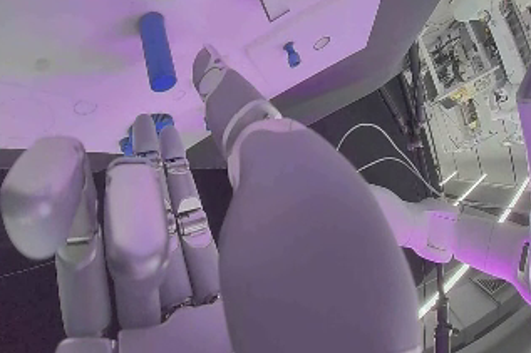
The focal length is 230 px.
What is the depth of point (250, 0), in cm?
15.8
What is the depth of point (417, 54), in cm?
51.3
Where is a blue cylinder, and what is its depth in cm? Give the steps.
Pixel: (151, 25)
Opposite edges: (149, 12), (165, 91)
Apparent size = √((165 - 149)² + (91 - 12)²) = 81 px
Real size ≈ 4.5 cm
Depth = focal length × real size / apparent size = 230 × 4.5 / 81 = 12.8 cm
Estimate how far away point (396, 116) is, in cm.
65.3
